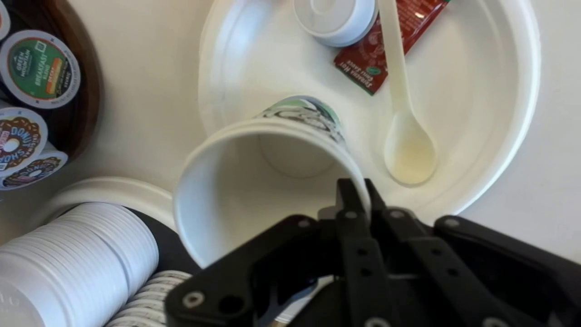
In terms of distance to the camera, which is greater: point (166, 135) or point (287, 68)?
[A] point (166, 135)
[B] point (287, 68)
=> A
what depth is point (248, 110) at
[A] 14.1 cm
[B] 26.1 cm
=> B
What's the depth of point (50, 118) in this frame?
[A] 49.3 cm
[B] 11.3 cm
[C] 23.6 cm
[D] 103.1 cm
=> C
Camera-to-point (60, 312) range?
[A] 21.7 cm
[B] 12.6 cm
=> A
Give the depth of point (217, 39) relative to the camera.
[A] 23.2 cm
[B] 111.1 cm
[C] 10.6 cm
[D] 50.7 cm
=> A
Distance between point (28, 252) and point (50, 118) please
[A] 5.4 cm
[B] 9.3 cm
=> B
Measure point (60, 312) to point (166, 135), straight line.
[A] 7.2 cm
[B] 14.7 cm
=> B
